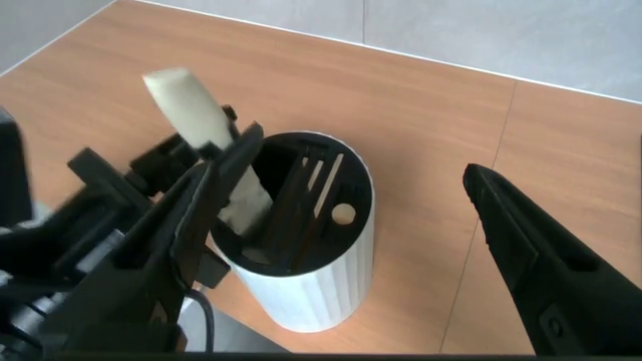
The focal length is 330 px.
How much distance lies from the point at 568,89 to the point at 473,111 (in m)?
0.180

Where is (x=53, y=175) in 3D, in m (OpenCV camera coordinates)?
(-0.501, -0.002, 0.610)

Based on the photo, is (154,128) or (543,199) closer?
(543,199)

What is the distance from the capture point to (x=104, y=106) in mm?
715

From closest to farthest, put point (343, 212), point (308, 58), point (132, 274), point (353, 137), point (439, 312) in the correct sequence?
point (132, 274) < point (343, 212) < point (439, 312) < point (353, 137) < point (308, 58)

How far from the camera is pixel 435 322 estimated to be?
387 mm

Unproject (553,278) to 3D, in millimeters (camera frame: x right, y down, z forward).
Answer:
(55, 24, 75)

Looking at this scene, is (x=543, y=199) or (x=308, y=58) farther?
(x=308, y=58)

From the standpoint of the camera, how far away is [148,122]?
0.662 meters

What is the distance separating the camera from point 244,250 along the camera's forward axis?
0.256 meters

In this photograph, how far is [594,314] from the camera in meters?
0.064

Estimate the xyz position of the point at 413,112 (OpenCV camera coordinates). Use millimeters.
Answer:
(171, -117, 590)

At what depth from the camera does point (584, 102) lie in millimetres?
560

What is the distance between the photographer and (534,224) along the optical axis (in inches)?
3.49

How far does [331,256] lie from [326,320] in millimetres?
141

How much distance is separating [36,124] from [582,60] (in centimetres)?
107.4

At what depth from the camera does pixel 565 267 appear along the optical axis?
0.244 feet

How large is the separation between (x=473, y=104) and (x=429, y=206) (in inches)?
9.15

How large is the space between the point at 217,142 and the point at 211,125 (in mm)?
12

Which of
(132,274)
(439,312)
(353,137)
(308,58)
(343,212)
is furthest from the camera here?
(308,58)

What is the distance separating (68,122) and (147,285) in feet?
2.683

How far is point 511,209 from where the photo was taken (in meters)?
0.095

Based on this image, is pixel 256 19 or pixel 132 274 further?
pixel 256 19
